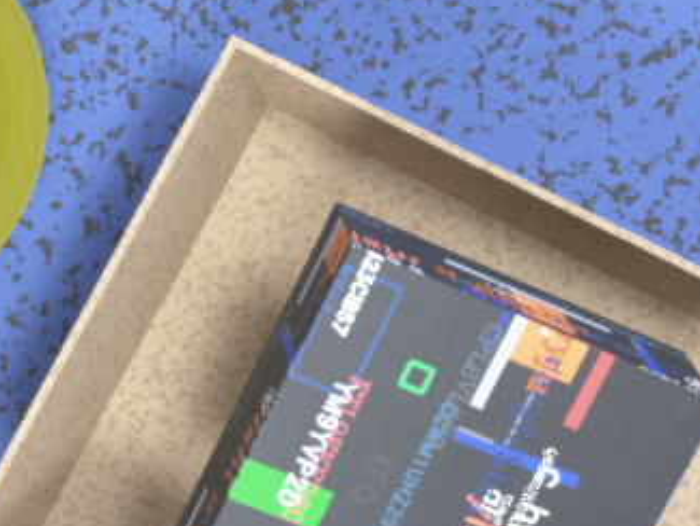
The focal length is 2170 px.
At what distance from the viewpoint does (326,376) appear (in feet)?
2.75

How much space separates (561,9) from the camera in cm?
107.9

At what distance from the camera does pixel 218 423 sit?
1060mm

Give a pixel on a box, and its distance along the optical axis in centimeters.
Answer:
(418,496), 86.0 centimeters

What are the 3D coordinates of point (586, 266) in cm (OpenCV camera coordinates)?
(11.5, 0.2, 105.5)

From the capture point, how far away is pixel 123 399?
106.6cm

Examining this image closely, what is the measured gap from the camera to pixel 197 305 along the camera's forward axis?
1070 mm

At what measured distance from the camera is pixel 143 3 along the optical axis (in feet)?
3.61

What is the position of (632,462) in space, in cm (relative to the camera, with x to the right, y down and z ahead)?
(11.2, 7.9, 86.6)

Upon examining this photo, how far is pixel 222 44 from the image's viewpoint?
1.09m

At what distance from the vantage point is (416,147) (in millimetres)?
981

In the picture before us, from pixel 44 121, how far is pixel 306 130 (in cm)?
13.1
